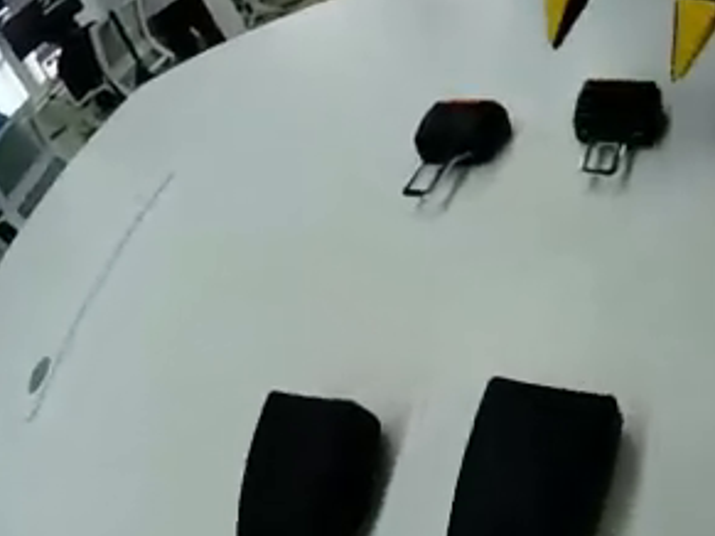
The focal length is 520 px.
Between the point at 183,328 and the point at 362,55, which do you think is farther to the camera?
the point at 362,55

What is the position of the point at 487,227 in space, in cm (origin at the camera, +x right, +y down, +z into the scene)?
(7.0, -2.3, 27.7)

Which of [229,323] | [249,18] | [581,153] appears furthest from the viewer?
[249,18]

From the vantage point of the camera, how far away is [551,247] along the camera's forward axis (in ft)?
0.81

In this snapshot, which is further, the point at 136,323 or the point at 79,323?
the point at 79,323

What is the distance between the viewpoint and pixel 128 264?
0.46m

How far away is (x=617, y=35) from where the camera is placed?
36.9 centimetres

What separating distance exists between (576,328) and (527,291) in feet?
0.11

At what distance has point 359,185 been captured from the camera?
1.175 ft

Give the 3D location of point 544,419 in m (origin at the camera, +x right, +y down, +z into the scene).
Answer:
(0.062, 0.051, 0.162)

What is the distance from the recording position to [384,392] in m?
0.24

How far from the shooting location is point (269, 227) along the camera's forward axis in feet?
1.24

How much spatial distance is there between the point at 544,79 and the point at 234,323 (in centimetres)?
27.8

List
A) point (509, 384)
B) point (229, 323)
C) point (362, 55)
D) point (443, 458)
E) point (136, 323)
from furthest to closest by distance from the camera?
point (362, 55)
point (136, 323)
point (229, 323)
point (443, 458)
point (509, 384)

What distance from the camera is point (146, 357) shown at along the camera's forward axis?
354 millimetres

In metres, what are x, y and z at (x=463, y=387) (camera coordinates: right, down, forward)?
(0.046, 0.052, 0.220)

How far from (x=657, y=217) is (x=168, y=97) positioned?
816 millimetres

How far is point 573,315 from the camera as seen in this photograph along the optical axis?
0.713 feet

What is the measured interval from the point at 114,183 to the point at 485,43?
19.88 inches

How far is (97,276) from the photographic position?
1.614 feet

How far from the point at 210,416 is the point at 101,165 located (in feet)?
2.09

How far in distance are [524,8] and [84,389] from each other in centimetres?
53.1
